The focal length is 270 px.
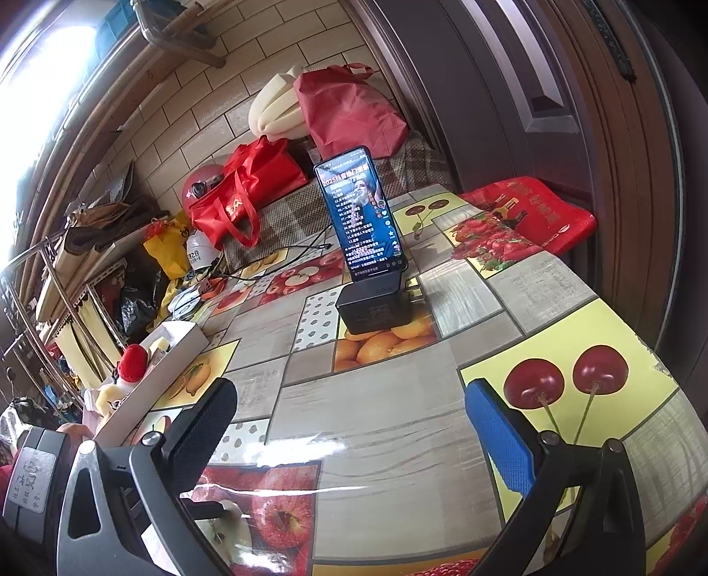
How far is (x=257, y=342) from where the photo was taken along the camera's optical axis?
1.151 feet

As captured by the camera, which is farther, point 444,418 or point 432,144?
point 432,144

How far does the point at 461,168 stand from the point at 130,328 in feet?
4.810

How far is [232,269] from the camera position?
0.876m

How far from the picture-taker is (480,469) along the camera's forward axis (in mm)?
113

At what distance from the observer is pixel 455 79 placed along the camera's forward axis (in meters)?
0.504

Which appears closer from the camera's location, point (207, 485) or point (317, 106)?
point (207, 485)

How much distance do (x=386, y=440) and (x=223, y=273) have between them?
940 mm

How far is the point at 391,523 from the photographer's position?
108 millimetres

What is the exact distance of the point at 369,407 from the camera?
0.189 metres

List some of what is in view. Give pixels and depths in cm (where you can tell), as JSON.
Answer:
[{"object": "black charger block", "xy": [377, 305], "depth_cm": 25.0}, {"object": "cable", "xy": [305, 247]}, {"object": "lit phone", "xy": [363, 213], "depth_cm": 31.6}, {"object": "white box", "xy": [177, 350], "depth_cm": 36.0}, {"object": "red plush strawberry", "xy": [131, 363]}]

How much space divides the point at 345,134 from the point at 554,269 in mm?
625

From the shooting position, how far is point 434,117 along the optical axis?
1.960 feet

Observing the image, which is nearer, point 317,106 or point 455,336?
point 455,336

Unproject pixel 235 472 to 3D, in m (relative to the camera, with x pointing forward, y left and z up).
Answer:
(0.177, 0.095, -0.140)

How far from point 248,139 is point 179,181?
41.8 cm

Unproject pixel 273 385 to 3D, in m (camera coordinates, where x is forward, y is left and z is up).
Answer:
(0.258, 0.078, -0.085)

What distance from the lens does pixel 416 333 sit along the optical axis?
23.7 cm
